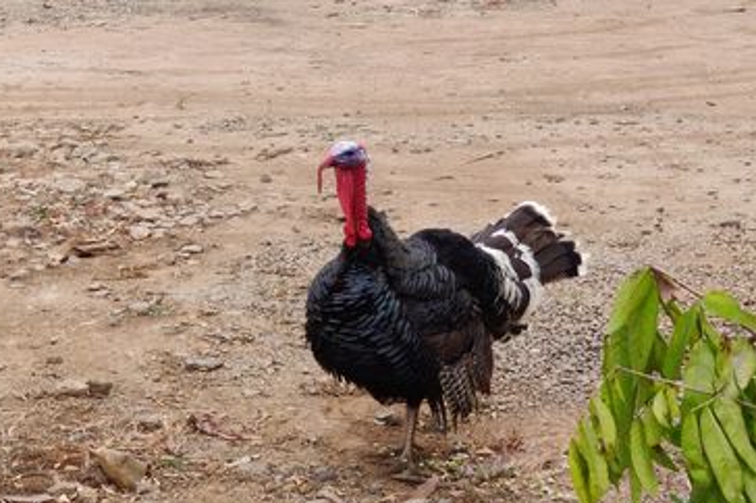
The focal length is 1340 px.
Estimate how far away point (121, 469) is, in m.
5.688
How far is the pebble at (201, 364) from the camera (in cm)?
686.1
